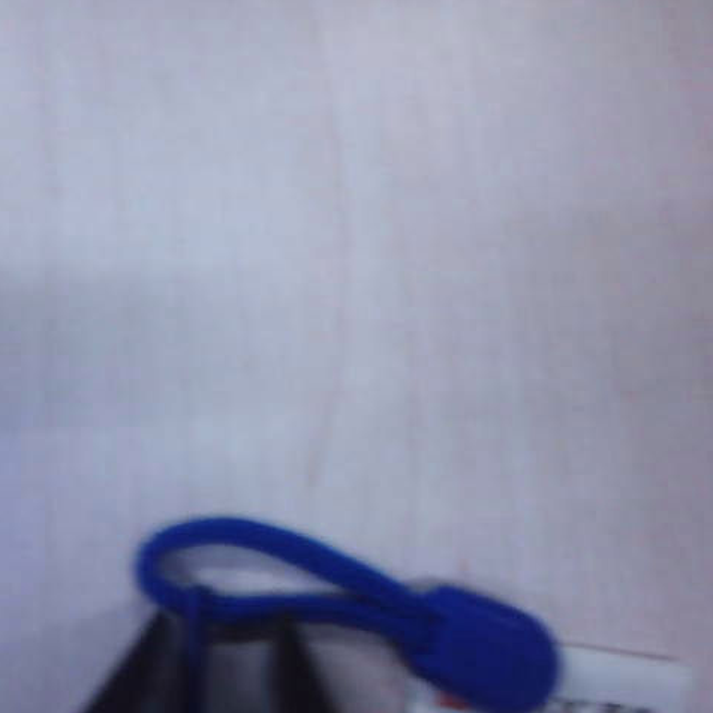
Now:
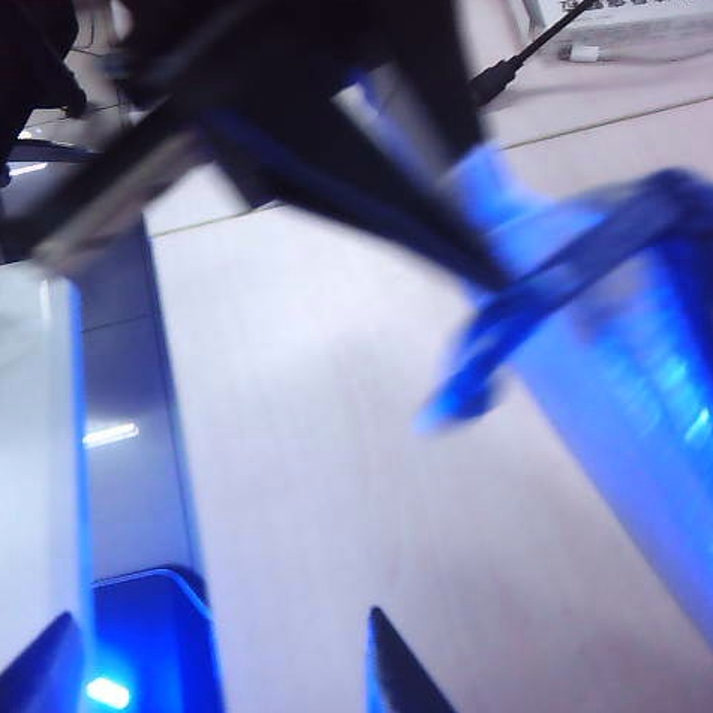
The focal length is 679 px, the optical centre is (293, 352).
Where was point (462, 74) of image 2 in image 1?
moved
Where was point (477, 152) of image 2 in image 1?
moved
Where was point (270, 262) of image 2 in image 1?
out of view
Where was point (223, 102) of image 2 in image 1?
moved
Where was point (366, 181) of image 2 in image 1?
moved
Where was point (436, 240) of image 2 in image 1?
moved
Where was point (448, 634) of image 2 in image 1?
out of view
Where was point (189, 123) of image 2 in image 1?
moved
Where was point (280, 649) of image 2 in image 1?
out of view
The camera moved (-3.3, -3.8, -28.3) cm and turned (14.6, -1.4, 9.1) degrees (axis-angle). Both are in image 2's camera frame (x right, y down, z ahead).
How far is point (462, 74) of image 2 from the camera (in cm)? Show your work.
Same point in image 1: it moved, so can't triangulate
Depth by eye ≈ 14.6 cm
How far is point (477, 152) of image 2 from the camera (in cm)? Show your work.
Same point in image 1: it moved, so can't triangulate
Depth by eye ≈ 14.7 cm
